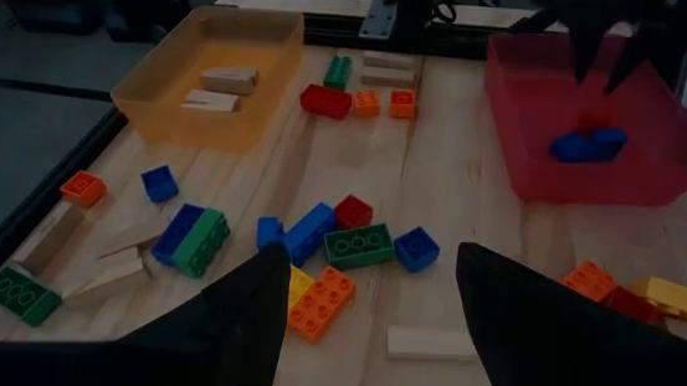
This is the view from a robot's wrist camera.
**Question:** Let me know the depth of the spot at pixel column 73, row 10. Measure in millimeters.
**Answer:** It's about 2403mm away.

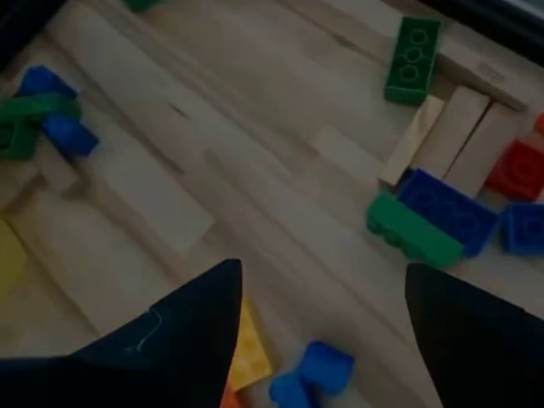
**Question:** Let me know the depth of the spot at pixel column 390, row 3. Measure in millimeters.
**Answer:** It's about 340mm away.

